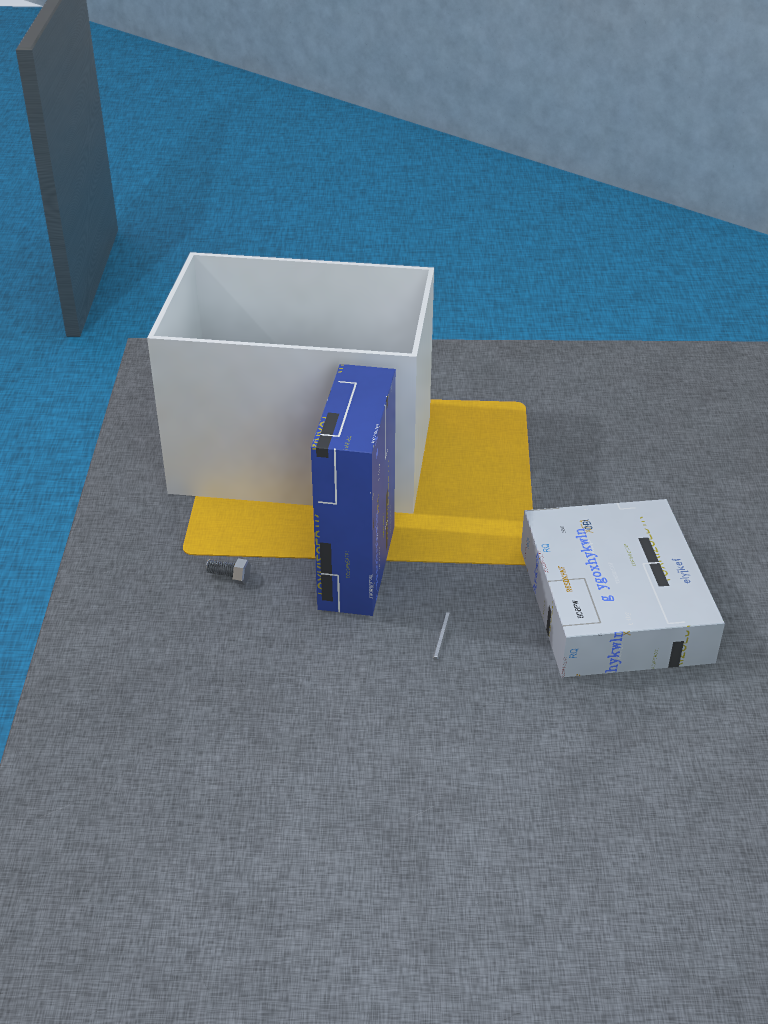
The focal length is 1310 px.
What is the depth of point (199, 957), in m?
1.104
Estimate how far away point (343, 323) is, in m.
1.634
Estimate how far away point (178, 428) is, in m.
1.524
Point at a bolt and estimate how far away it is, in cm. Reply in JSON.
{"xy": [230, 569], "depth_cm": 145.8}
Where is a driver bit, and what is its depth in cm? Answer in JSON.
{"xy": [441, 636], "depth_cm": 139.4}
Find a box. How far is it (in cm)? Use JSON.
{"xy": [354, 488], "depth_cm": 131.5}
